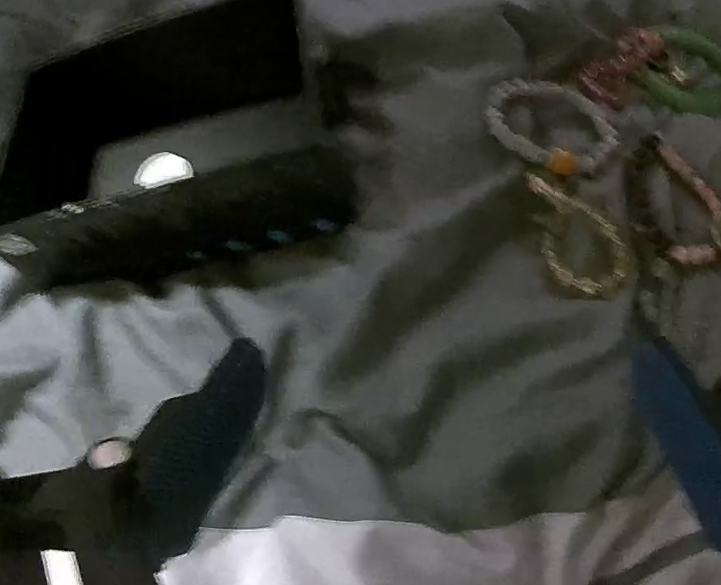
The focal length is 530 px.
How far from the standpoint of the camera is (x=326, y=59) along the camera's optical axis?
0.281 m

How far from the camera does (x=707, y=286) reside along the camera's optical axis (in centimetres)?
20.0

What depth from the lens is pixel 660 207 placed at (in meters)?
0.218

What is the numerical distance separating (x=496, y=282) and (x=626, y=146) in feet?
0.342

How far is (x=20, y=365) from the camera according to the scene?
0.214 metres

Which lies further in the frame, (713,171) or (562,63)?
(562,63)

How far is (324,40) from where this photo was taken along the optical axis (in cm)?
27.6

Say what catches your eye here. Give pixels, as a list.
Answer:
- green bangle (695, 70)

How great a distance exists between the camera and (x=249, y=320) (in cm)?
21.9

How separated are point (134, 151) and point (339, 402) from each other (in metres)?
0.193

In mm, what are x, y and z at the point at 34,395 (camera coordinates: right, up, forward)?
(-157, -54, 213)

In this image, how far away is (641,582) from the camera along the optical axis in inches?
6.25

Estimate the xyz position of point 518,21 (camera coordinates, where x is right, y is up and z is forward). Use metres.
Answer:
(0.085, 0.151, 0.255)

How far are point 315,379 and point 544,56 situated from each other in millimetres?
213

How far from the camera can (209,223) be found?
21.4cm

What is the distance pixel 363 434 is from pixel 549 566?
0.286 ft

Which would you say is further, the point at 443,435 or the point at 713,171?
the point at 713,171

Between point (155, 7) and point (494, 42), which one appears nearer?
point (494, 42)
